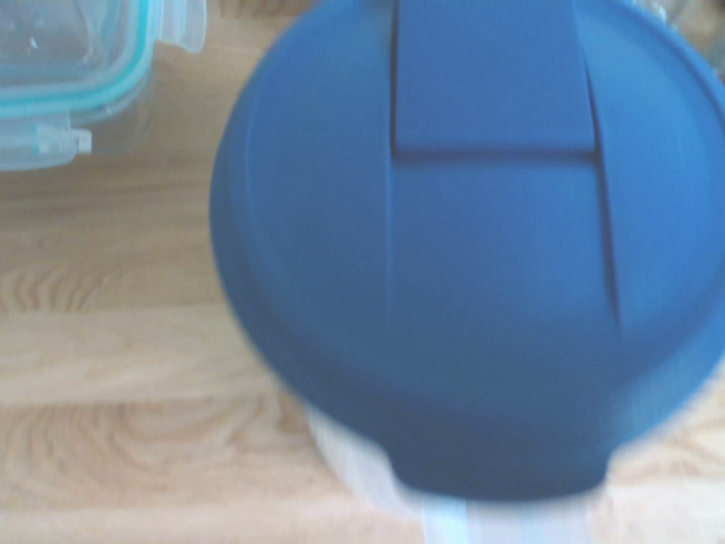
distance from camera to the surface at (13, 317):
38.8 centimetres.
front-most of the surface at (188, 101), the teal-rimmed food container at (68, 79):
The teal-rimmed food container at (68, 79).
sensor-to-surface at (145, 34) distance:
40.0 centimetres.
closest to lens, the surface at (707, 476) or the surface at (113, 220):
The surface at (707, 476).
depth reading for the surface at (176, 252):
41.4 centimetres.
